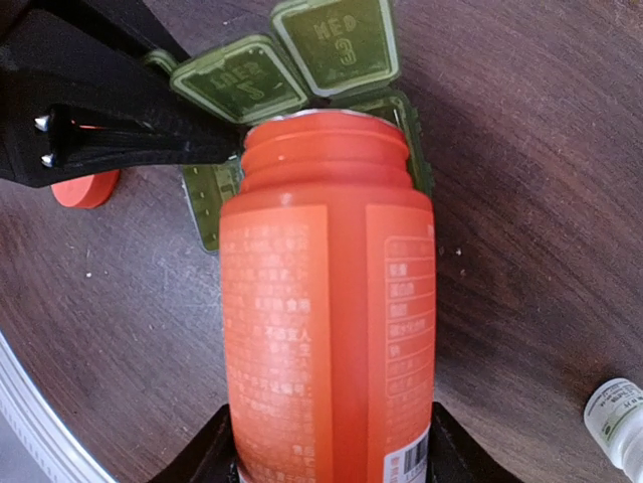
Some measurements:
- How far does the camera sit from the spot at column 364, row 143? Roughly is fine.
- The depth is 66 millimetres.
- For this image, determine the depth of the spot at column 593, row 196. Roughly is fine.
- The depth is 107 millimetres.
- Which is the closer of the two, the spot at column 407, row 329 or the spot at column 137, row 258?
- Going with the spot at column 407, row 329.
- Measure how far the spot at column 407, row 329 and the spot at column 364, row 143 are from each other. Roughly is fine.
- Approximately 37 millimetres.
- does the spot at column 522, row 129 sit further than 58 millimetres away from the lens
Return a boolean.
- true
